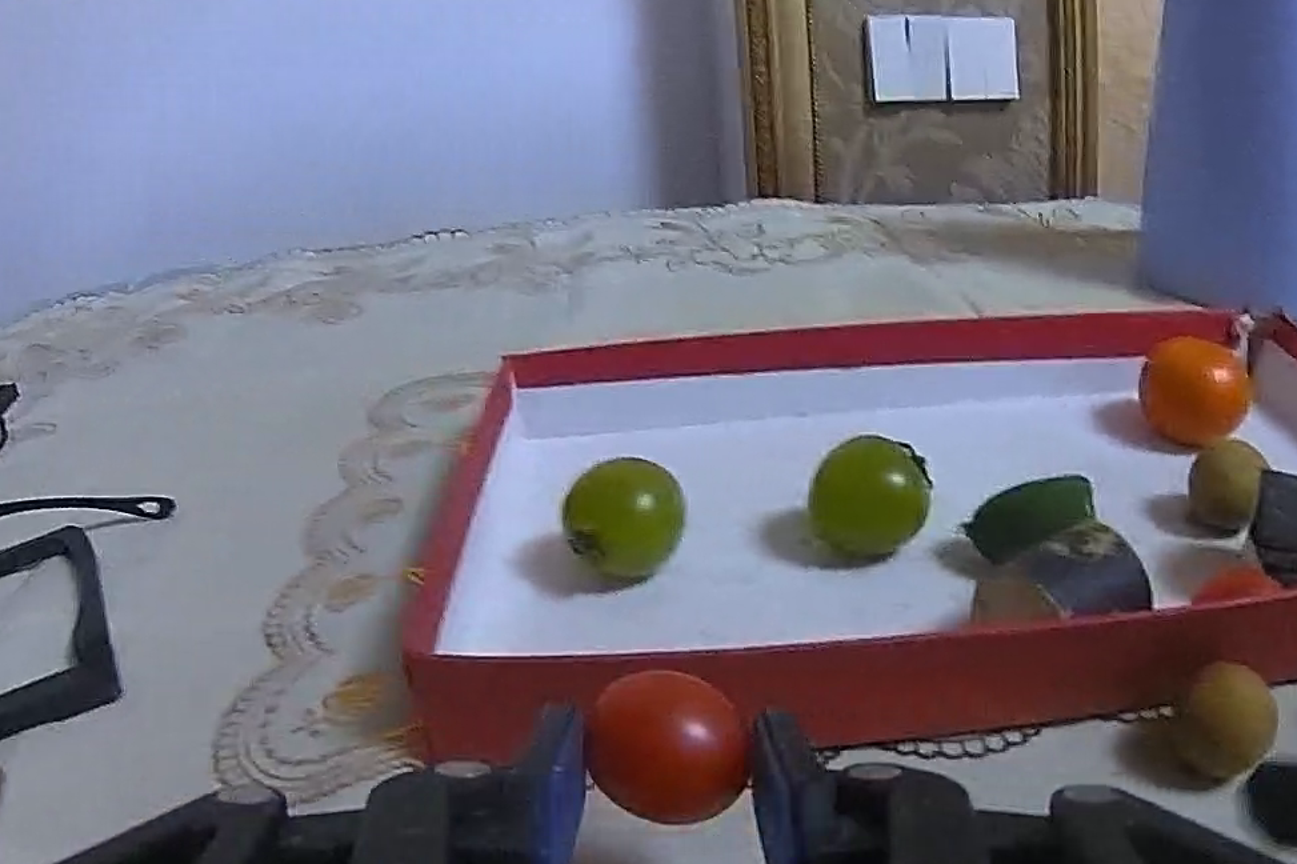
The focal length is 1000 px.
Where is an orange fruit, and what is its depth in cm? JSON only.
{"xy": [1193, 384], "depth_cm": 32.1}
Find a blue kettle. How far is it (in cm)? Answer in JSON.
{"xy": [1275, 198], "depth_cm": 43.7}
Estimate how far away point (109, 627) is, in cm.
28.3
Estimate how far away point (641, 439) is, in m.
0.37
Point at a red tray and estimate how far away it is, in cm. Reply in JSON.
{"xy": [875, 655], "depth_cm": 20.2}
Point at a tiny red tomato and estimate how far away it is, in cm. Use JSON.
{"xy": [668, 739], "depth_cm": 13.9}
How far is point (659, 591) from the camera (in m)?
0.28
